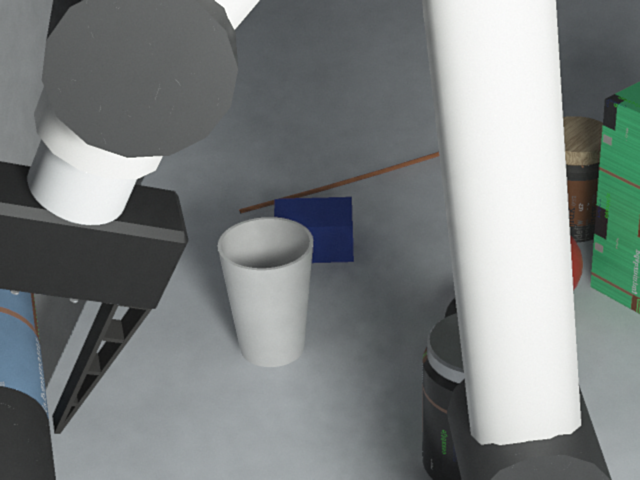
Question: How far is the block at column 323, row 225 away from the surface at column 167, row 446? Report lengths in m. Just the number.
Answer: 0.30

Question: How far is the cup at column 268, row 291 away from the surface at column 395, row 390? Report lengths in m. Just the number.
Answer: 0.14

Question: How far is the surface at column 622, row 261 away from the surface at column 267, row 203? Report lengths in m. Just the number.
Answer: 0.39

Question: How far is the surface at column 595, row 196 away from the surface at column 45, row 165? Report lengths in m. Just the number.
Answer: 0.80

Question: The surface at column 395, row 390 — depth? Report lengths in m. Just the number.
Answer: 1.33

